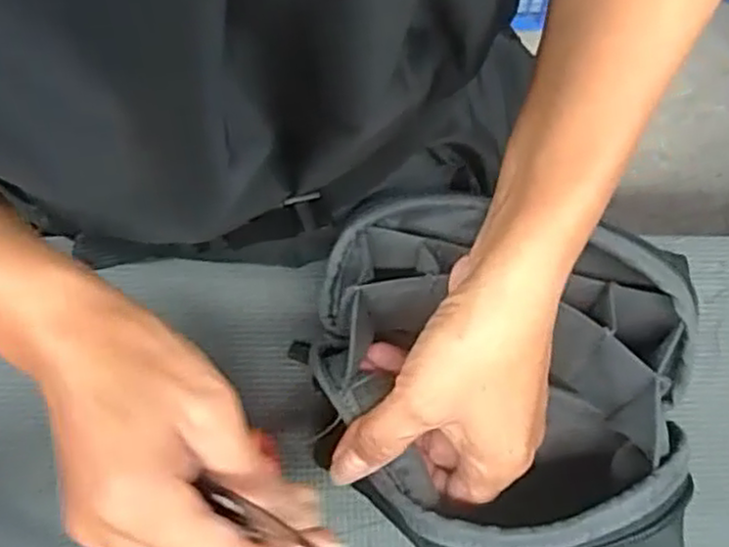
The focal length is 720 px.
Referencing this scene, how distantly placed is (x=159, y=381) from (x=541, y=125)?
0.532 feet

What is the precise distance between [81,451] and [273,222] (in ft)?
0.46

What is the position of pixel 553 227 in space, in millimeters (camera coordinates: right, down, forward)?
(67, -16, 253)

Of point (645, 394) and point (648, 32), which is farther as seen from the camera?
point (645, 394)

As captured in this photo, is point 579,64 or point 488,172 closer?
point 579,64

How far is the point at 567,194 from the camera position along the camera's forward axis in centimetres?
25.1

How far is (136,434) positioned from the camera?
0.734ft

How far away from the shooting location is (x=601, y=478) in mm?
326

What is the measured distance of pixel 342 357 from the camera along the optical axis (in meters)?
0.31

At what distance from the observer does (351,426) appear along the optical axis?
284 millimetres

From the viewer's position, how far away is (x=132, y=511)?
0.706 feet

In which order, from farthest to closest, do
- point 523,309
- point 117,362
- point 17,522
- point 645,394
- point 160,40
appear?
point 17,522 → point 645,394 → point 523,309 → point 117,362 → point 160,40

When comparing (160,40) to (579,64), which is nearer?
(160,40)

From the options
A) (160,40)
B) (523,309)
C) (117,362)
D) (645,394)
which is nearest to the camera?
(160,40)

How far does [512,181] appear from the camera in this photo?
0.903 ft

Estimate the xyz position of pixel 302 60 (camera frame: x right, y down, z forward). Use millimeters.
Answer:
(-18, -64, 215)

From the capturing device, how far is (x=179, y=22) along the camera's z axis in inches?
6.19

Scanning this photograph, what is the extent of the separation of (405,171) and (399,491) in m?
0.16

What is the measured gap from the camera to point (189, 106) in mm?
184

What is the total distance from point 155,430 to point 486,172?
0.24m

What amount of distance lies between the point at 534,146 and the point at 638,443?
0.14 meters

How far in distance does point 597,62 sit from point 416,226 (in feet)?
0.39

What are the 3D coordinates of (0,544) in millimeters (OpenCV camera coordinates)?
(-171, 127, 348)
